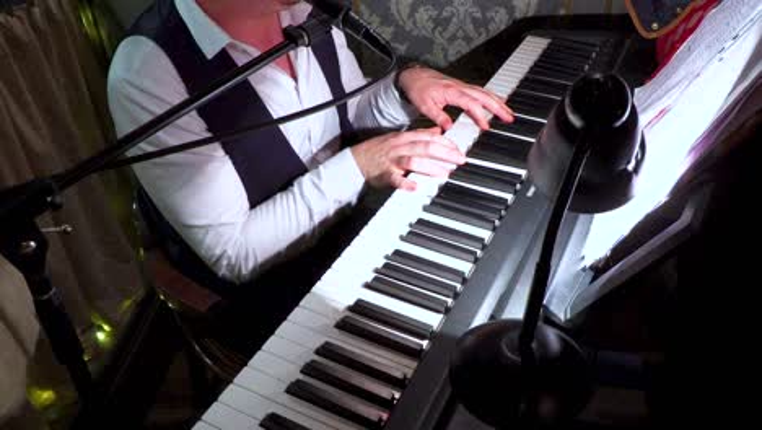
Give the true size of the white piano key at x=295, y=372 along its longest axis. [meters]

0.146

Quick check: width of the white piano key at x=295, y=372, in meters?

0.021

wondering how long the black piano key at x=350, y=383 is
[meters]

0.091

How far is the black piano key at x=350, y=383 from me, looking through this camera, in meters?

0.851

